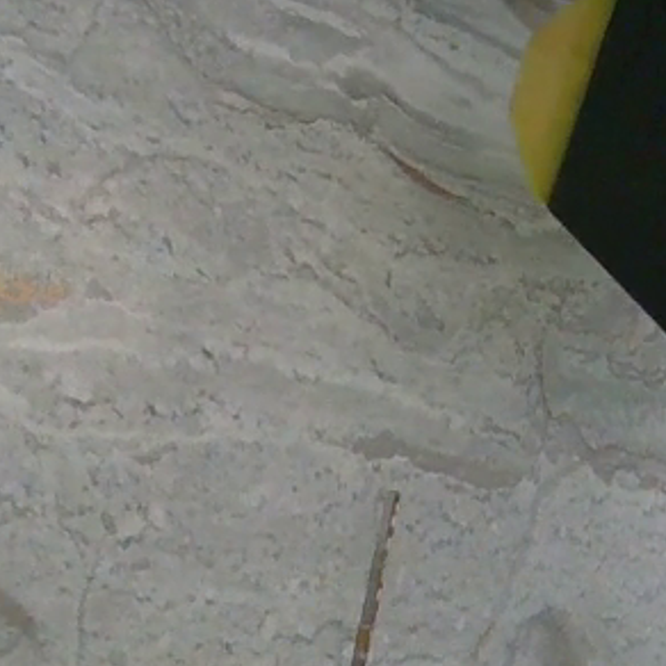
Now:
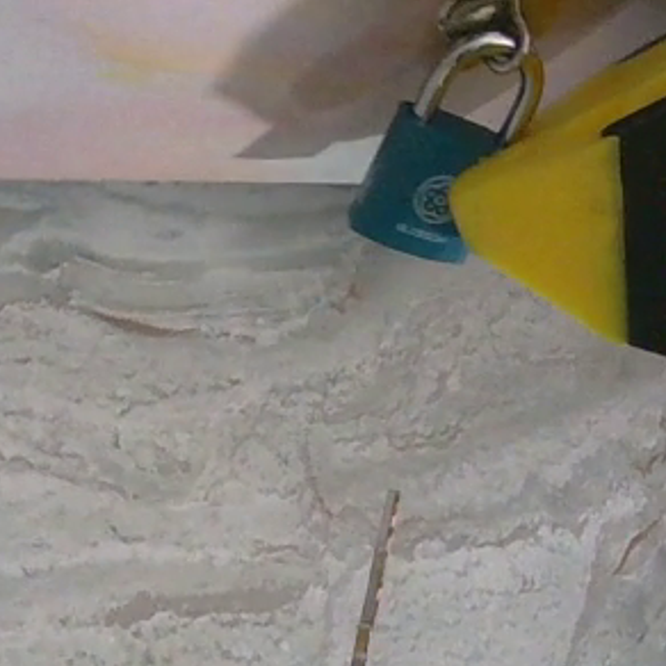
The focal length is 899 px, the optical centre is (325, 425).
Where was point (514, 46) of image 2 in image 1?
moved
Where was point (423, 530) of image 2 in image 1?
[623, 459]
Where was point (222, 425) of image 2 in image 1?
[476, 297]
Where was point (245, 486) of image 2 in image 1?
[485, 363]
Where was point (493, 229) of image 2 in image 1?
moved
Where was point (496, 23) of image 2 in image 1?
moved
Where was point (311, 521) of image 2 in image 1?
[534, 415]
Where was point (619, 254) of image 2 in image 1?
moved
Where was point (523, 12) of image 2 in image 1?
moved
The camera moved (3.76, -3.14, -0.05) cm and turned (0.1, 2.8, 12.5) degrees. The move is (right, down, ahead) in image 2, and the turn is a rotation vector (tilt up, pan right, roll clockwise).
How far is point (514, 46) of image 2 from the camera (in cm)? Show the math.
Match in image 1: it moved, so can't triangulate
Depth by eye ≈ 14.8 cm
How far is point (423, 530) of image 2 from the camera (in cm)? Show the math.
Match in image 1: (623, 459)
Lens distortion: small
With the camera's turn undone = (623, 459) rotated by (-0.1, -2.8, -12.5) degrees = (576, 400)
Shift in x = 576 - 423 = 153 px
Pixels from centre = 576 - 325 = 251 px
Depth = (focal length × move right - pixels from centre × move ahead) / shift = (899 × 3.76 - 251 × (-0.05)) / 153 = (3380.24 - (-12.55)) / 153 = 3392.79 / 153 = 22.2 cm
